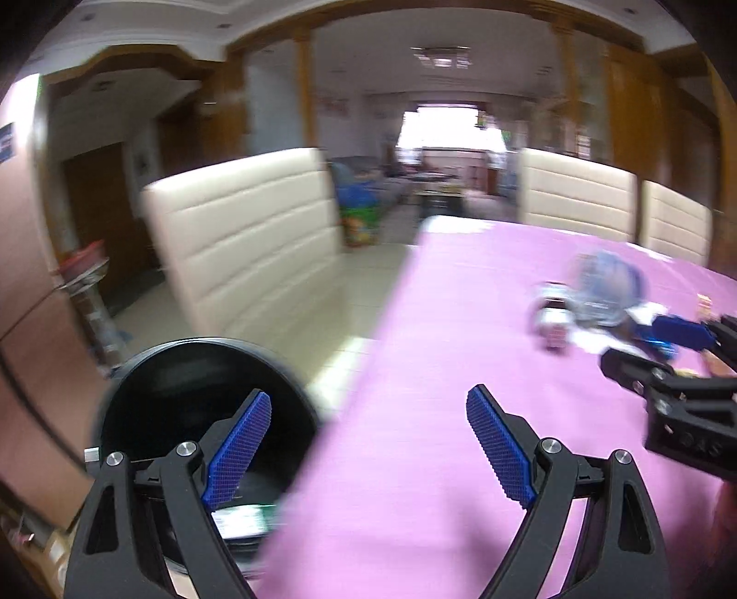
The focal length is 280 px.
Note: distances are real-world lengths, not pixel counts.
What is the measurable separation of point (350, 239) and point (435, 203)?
48.07 inches

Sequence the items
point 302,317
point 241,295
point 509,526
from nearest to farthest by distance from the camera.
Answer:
point 509,526 < point 241,295 < point 302,317

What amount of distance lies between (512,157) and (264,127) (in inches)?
169.35

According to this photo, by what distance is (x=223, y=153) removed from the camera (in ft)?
6.537

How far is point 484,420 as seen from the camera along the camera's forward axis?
0.093 meters

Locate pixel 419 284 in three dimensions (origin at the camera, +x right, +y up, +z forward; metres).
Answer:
(0.065, 0.037, 0.363)

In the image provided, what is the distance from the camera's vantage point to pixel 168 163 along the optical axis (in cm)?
237.2

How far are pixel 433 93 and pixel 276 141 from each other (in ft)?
12.287

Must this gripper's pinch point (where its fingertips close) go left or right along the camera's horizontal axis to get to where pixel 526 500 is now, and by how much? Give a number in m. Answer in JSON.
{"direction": "right", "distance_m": 0.041}

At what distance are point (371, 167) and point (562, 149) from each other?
3.313 metres

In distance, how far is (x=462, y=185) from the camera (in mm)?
3166

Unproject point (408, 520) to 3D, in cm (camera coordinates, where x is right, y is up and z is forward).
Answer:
(2.2, -11.6, 12.7)

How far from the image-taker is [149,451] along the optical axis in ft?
0.649

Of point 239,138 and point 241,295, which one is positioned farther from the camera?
point 239,138

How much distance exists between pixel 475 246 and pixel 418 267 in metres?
0.141

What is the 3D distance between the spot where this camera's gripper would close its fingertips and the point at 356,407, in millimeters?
85

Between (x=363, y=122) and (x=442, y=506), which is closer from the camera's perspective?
(x=442, y=506)

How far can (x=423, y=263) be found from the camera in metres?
0.419

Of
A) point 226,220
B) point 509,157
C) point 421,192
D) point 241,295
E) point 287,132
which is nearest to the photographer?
point 226,220

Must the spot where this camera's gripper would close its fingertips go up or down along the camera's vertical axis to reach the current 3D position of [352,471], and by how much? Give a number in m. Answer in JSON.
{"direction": "down", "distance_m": 0.065}

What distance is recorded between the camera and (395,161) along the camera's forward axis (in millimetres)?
5169

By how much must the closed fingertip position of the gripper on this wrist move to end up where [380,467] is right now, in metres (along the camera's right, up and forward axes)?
(0.008, -0.063, 0.030)

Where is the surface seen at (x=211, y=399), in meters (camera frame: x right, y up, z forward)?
(-0.171, -0.093, 0.262)

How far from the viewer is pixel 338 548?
11.4cm

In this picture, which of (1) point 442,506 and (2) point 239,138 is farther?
(2) point 239,138

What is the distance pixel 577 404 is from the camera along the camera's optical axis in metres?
0.173

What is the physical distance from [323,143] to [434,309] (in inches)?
161.79
